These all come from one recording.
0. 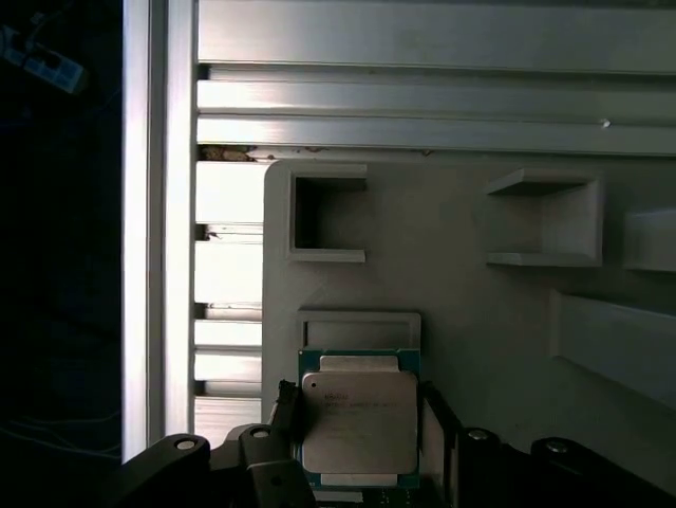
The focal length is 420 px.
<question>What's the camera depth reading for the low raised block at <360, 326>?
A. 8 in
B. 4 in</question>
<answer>A.</answer>
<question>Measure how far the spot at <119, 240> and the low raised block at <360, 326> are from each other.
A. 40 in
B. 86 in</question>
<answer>A.</answer>
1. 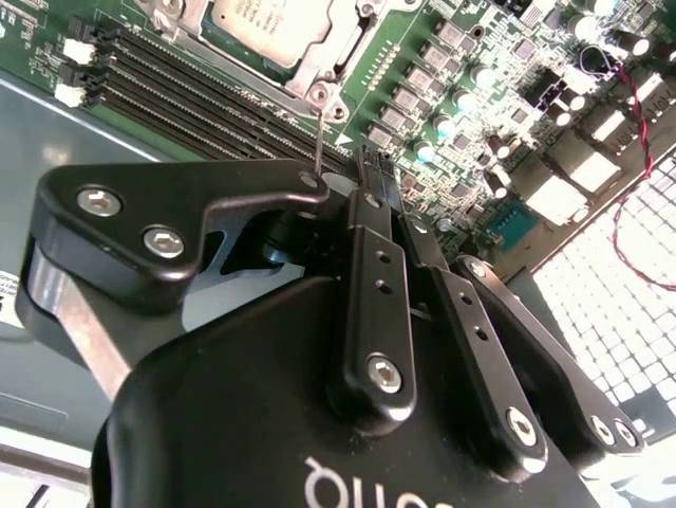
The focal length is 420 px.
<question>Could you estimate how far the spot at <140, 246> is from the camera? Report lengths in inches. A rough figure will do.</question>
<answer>3 in.</answer>
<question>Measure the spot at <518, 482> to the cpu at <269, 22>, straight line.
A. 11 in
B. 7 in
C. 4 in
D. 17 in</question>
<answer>B.</answer>
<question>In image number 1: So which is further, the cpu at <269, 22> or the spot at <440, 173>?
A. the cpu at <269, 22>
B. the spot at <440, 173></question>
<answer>B.</answer>
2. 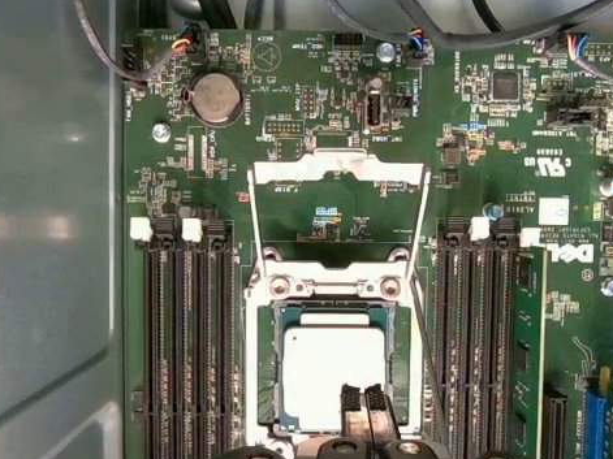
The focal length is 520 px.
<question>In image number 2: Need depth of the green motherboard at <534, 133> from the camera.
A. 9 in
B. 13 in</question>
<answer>A.</answer>
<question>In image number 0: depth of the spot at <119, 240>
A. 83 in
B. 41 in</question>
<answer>B.</answer>
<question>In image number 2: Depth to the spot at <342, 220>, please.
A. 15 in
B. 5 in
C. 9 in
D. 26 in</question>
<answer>C.</answer>
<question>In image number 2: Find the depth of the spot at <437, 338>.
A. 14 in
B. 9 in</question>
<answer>B.</answer>
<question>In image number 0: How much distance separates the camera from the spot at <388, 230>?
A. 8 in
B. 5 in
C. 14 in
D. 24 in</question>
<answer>A.</answer>
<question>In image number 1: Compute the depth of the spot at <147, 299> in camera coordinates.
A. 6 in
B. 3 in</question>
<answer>B.</answer>
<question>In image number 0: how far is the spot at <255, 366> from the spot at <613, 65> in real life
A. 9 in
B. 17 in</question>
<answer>A.</answer>
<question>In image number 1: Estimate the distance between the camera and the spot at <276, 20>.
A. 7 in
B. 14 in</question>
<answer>A.</answer>
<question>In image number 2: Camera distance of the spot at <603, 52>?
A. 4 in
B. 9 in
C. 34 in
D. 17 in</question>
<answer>B.</answer>
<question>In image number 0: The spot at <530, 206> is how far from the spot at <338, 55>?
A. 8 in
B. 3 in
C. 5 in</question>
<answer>C.</answer>
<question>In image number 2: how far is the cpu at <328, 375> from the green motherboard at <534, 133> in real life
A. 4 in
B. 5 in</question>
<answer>B.</answer>
